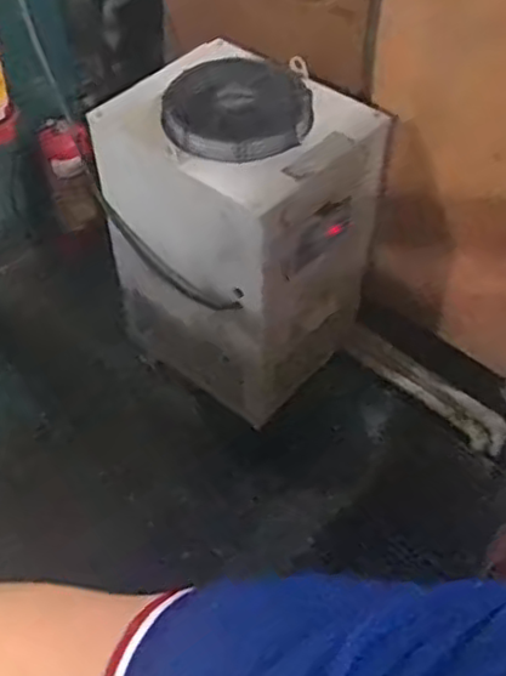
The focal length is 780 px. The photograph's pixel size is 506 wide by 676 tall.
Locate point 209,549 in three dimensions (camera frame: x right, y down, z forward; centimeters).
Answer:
(-9.3, 44.9, 165.6)

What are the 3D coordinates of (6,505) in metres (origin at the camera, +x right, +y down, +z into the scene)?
(-0.536, 0.364, 1.683)

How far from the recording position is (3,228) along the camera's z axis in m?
2.005

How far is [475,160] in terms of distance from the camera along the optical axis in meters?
1.369

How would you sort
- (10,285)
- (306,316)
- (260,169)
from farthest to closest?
(10,285) → (306,316) → (260,169)

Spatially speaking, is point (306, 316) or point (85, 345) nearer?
point (306, 316)

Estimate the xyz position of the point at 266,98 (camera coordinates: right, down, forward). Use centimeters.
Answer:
(2.4, -43.4, 140.6)

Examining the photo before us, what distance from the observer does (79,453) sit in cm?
170.1

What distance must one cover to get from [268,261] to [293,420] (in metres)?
0.433

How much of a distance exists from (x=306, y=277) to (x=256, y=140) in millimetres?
284

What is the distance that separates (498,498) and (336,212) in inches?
25.37

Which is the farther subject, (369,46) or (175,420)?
(175,420)

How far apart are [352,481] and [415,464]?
13.7 cm

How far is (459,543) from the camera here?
1531 millimetres

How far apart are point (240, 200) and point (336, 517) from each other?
27.61 inches

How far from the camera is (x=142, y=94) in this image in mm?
1387

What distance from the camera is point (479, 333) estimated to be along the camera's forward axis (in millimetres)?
1585

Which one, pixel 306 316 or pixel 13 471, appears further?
pixel 13 471

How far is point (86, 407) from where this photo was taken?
1.764 m

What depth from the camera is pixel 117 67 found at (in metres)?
2.228

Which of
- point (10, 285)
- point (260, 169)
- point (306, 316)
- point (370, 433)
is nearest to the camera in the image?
point (260, 169)

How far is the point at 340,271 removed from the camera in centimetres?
154.8

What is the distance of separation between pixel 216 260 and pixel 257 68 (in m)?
0.356
